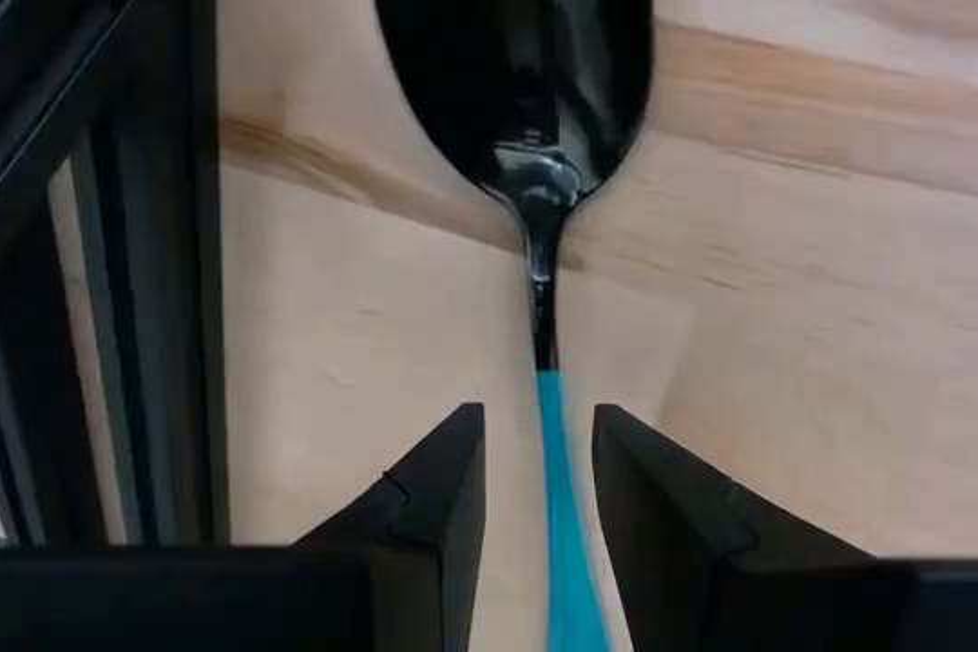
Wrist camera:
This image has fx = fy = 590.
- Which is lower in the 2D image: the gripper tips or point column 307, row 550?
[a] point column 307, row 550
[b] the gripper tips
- a
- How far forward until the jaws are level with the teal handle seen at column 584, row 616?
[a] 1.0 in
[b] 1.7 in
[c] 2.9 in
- a
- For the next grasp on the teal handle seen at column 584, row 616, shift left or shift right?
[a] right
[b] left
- a
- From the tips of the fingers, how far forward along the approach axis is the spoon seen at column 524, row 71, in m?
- 0.014 m
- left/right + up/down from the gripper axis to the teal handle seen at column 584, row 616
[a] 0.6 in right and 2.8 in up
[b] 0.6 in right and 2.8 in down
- b
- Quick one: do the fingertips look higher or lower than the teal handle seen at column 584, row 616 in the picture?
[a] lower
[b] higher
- b
